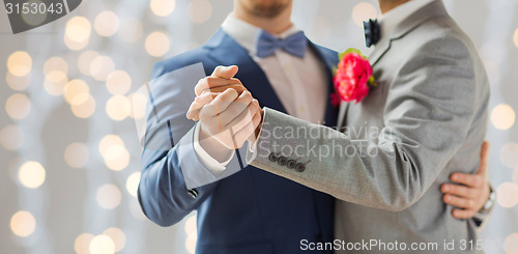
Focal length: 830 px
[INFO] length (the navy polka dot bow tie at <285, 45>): 0.1 m
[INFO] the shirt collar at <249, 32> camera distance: 1.8 m
